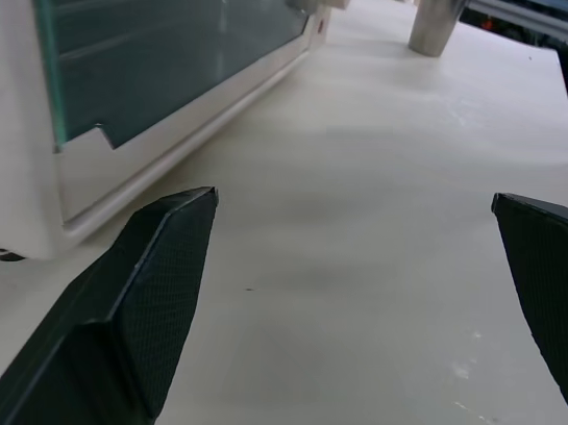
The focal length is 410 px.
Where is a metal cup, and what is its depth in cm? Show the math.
Location: (441, 5)
Opposite edges: (417, 14), (454, 25)
Apparent size = √((454 - 417)² + (25 - 14)²) = 39 px
True size ≈ 4.6 cm
Depth = focal length · true size / apparent size = 410 · 4.6 / 39 = 48.4 cm
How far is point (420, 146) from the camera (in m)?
0.329
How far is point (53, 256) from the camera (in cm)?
14.5
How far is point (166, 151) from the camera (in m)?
0.195
